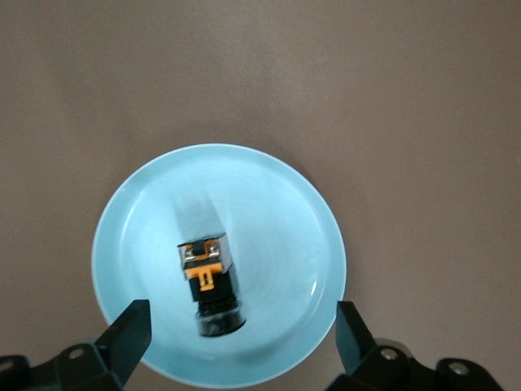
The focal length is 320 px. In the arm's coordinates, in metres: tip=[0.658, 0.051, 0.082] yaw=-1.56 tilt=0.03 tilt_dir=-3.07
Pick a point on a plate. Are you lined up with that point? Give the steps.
Plate: at (286, 220)
Where the gripper would land: (249, 267)
Offset right in the picture ≈ 0.029 m
Offset up in the picture ≈ 0.037 m
Picture right, in the arm's axes = (cos(yaw), sin(yaw)) = (cos(-1.56), sin(-1.56)) = (0.011, -1.000)
Picture up, in the arm's axes = (-sin(yaw), cos(yaw)) = (1.000, 0.011)
Move = offset right × picture right + offset up × picture up = 0.029 × (0.011, -1.000) + 0.037 × (1.000, 0.011) = (0.037, -0.029) m
Target = tip + move = (0.658, 0.051) + (0.037, -0.029) = (0.695, 0.022) m
Length of the move = √(0.037² + (-0.029)²) = 0.047 m
Lined up (within 0.02 m)? 0.047 ≥ 0.02, so no
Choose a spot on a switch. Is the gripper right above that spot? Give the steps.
Switch: at (207, 277)
Where the gripper would land: (249, 267)
Offset right in the picture ≈ -0.026 m
Offset up in the picture ≈ 0.004 m
Picture right, in the arm's axes = (cos(yaw), sin(yaw)) = (cos(-1.56), sin(-1.56)) = (0.011, -1.000)
Picture up, in the arm's axes = (-sin(yaw), cos(yaw)) = (1.000, 0.011)
Move = offset right × picture right + offset up × picture up = -0.026 × (0.011, -1.000) + 0.004 × (1.000, 0.011) = (0.004, 0.026) m
Target = tip + move = (0.658, 0.051) + (0.004, 0.026) = (0.662, 0.077) m
Length of the move = √(0.004² + 0.026²) = 0.026 m
Lined up (within 0.02 m)? 0.026 ≥ 0.02, so no
